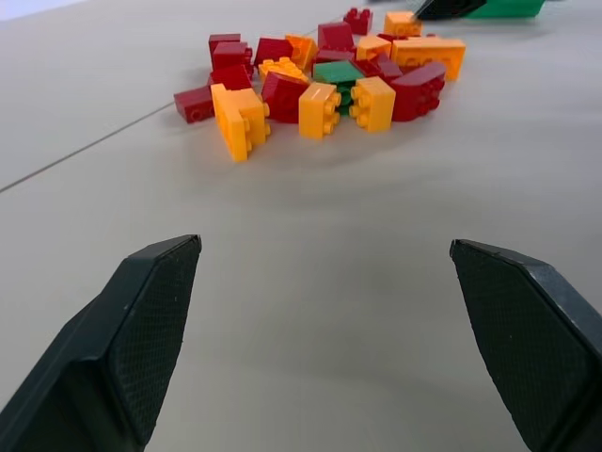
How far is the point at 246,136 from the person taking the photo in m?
0.246

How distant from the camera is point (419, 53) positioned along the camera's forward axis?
0.313m

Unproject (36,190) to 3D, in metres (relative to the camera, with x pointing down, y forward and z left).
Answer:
(-0.023, 0.229, 0.165)

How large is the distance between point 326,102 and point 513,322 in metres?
0.204

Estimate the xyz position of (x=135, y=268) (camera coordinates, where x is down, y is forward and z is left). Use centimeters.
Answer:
(0.8, 7.1, 3.2)

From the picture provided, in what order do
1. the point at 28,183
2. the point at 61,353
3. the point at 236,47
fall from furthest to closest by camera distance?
1. the point at 236,47
2. the point at 28,183
3. the point at 61,353

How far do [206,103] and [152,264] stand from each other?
0.765 feet

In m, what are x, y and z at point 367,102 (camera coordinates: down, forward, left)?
(-0.087, 0.256, -0.046)

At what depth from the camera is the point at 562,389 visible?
0.061 meters

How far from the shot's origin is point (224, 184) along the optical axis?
0.229 meters

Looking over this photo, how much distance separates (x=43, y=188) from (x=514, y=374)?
263 mm

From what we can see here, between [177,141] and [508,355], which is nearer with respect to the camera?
[508,355]

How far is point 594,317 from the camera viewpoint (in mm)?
61

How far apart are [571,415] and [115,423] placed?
75 millimetres

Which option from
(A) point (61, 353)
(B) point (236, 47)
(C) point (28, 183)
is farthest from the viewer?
(B) point (236, 47)

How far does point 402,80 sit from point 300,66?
104 mm

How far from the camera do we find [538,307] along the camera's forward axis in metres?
0.066

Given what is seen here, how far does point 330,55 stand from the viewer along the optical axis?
30.9 cm

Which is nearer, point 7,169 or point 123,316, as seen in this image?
point 123,316

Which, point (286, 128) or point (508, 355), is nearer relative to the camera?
point (508, 355)

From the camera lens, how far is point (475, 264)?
3.57 inches

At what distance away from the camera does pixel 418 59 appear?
1.043 feet
